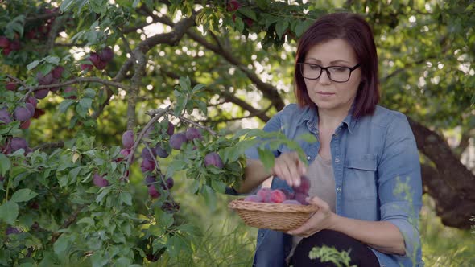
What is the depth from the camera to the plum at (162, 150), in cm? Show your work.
Edges: (156, 145), (167, 156)
Real span parallel to the image plane: about 5.0 cm
Span in pixels = sqrt((167 - 156)^2 + (156 - 145)^2) = 16 px
Focal length: about 690 px
Depth = focal length * real span / span in pixels = 690 * 5.0 / 16 = 215.6 cm
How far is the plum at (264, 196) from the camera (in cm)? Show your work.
Edges: (263, 187), (263, 202)
Real span parallel to the image plane: about 4.0 cm
Span in pixels = 202 - 187 = 15 px
Depth = focal length * real span / span in pixels = 690 * 4.0 / 15 = 184.0 cm
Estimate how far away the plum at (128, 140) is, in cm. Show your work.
Edges: (128, 130), (128, 148)
Real span parallel to the image plane: about 5.7 cm
Span in pixels = 148 - 130 = 18 px
Depth = focal length * real span / span in pixels = 690 * 5.7 / 18 = 218.5 cm
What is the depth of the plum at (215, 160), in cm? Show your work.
Edges: (204, 162), (223, 162)
Real span parallel to the image plane: about 5.1 cm
Span in pixels = 223 - 204 = 19 px
Depth = focal length * real span / span in pixels = 690 * 5.1 / 19 = 185.2 cm
